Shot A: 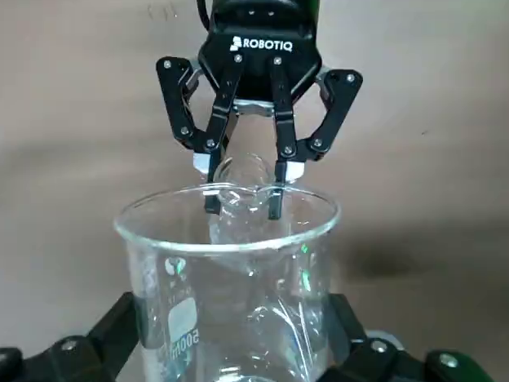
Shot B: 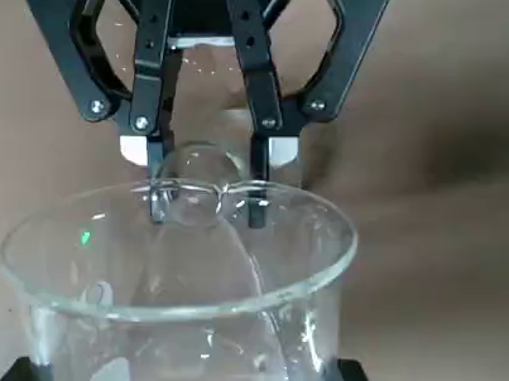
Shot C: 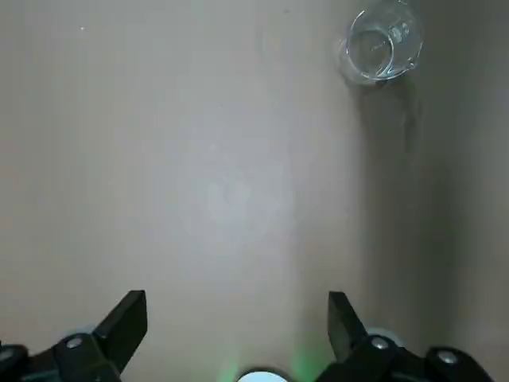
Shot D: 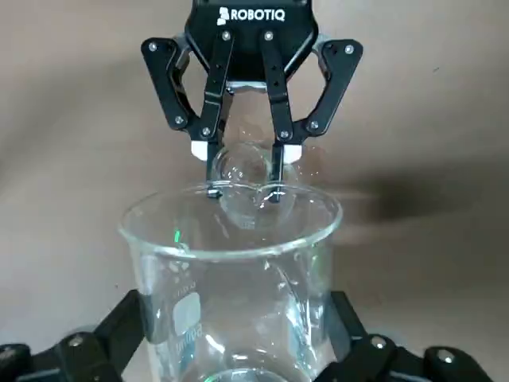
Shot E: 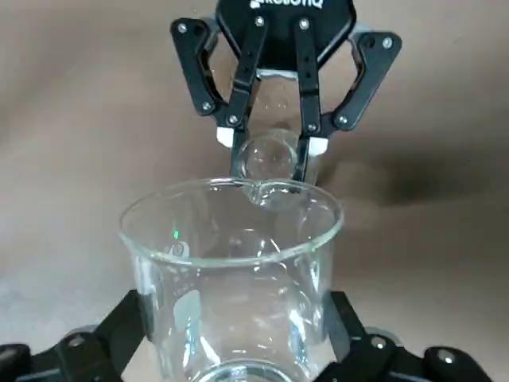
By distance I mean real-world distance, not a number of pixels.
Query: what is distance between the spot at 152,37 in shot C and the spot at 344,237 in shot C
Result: 0.501 metres
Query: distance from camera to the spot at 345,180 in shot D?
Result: 0.357 metres
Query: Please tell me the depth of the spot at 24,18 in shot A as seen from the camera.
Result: 0.430 metres
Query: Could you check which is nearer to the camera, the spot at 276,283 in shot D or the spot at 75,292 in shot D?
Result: the spot at 276,283 in shot D
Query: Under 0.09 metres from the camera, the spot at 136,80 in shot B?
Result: no
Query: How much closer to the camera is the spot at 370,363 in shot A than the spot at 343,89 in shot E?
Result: 0.266 metres
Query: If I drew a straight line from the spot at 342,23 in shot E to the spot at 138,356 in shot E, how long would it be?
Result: 0.408 metres
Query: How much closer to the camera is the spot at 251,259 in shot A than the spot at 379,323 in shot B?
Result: 0.207 metres
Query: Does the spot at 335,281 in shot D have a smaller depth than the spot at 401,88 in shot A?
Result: yes
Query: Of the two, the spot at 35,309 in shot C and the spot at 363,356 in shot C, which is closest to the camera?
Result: the spot at 363,356 in shot C
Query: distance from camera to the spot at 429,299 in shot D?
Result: 0.345 metres
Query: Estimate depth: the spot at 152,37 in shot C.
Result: 0.530 metres
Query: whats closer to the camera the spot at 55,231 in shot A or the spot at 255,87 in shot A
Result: the spot at 255,87 in shot A
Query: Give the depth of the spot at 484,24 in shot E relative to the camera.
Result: 0.345 metres
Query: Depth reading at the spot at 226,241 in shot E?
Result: 0.219 metres
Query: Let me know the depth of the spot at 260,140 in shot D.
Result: 0.363 metres
